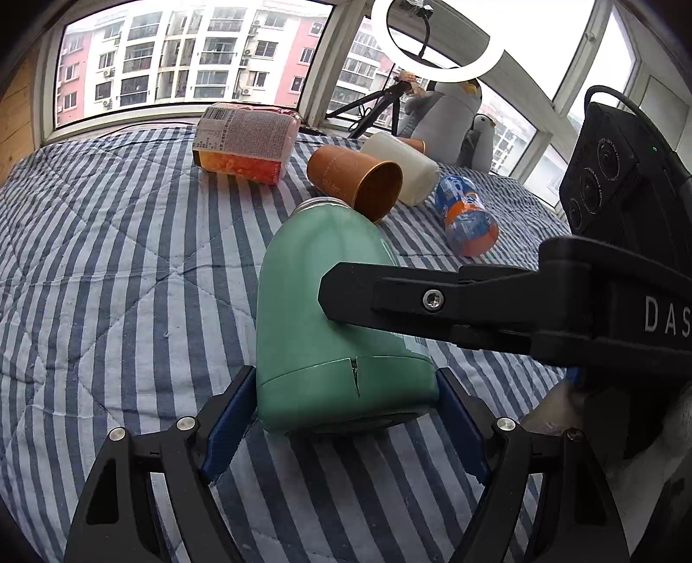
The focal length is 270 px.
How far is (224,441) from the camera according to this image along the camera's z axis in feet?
0.240

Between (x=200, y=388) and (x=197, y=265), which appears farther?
(x=197, y=265)

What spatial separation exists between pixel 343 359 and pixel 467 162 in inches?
30.12

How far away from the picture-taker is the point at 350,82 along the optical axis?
47.3 cm

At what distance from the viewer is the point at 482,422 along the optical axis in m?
0.073

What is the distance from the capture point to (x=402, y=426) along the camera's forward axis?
13.9 centimetres

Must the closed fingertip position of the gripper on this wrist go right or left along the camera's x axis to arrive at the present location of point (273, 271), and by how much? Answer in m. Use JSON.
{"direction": "left", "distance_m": 0.036}

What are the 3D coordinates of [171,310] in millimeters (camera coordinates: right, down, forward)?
(-107, 9, 137)

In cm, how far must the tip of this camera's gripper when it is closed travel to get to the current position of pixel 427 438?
7.0

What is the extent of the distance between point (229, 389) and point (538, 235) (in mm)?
687

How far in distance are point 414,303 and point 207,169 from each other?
0.864 ft

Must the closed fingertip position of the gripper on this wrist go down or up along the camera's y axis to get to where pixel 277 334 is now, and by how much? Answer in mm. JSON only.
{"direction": "up", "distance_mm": 20}

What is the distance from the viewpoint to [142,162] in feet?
0.733

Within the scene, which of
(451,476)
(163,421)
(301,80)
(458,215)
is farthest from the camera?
(301,80)

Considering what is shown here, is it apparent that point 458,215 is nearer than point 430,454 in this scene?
No

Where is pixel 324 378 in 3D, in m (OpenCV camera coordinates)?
(-0.008, 0.027, 0.083)

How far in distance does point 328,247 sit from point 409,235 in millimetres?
184

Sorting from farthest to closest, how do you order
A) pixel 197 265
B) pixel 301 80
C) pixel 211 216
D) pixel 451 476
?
pixel 301 80 > pixel 211 216 > pixel 197 265 > pixel 451 476

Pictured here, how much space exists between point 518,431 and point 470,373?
12.7 cm

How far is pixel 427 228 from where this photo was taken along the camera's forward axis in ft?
1.033

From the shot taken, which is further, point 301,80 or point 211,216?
point 301,80

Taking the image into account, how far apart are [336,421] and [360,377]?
1.8 cm

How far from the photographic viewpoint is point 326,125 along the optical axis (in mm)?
522

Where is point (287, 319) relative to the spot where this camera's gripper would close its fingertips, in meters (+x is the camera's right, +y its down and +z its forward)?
(-0.023, -0.026, -0.029)

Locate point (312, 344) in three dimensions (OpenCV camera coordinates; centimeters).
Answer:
(-1.2, 1.7, 9.1)

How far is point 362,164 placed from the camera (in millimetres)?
220

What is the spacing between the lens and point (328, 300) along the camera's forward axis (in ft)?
0.304
